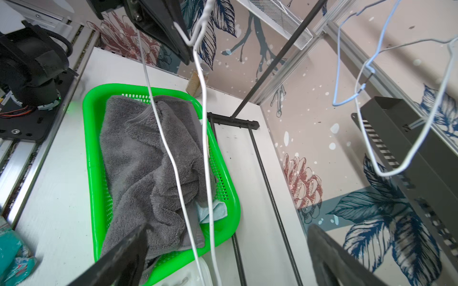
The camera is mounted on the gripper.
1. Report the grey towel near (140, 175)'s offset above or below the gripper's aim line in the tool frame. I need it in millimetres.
99 millimetres down.
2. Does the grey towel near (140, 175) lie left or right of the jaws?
Left.
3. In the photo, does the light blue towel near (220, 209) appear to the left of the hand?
Yes.
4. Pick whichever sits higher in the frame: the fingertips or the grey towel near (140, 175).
The grey towel near (140, 175).
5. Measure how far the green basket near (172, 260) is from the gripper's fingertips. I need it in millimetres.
Approximately 231 millimetres.
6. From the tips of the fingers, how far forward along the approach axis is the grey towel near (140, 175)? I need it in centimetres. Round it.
Approximately 18 centimetres.
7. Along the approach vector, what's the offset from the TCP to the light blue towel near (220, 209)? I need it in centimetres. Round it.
Approximately 21 centimetres.
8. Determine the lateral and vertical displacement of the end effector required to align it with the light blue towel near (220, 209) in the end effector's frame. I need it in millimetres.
20 millimetres left and 217 millimetres down.
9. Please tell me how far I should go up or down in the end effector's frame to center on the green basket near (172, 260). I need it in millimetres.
192 millimetres down.
